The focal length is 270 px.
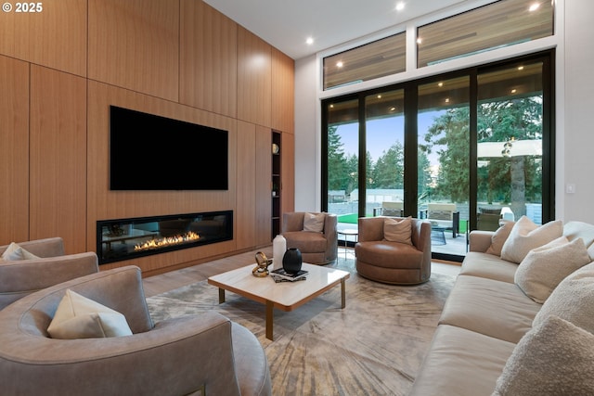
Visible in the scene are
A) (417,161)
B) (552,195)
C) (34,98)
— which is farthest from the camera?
(417,161)

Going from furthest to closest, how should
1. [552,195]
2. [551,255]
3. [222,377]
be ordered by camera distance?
1. [552,195]
2. [551,255]
3. [222,377]

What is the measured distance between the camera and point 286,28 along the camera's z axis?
188 inches

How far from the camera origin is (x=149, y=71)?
11.5 ft

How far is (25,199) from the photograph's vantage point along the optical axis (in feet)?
8.57

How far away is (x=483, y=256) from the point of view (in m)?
2.67

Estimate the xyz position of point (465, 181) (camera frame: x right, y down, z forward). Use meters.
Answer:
(2.60, -0.26, 4.18)

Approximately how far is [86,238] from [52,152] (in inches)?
37.8

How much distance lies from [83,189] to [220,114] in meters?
2.20

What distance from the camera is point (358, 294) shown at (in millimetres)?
2898

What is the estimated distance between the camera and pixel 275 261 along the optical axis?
274 cm

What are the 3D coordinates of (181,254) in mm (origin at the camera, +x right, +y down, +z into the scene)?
(-1660, 813, 3885)

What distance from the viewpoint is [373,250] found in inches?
128

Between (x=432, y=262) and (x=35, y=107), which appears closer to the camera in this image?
(x=35, y=107)

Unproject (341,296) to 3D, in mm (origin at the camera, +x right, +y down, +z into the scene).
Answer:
(449, 1002, 2754)

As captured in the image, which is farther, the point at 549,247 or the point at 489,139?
the point at 489,139

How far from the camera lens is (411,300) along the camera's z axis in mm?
2754

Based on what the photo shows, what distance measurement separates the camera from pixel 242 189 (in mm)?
4785

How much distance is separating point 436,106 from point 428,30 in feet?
4.19

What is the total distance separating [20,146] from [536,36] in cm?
621

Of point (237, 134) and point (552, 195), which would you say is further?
point (237, 134)

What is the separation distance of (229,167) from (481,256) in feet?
12.1

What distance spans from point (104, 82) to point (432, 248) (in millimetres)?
5173
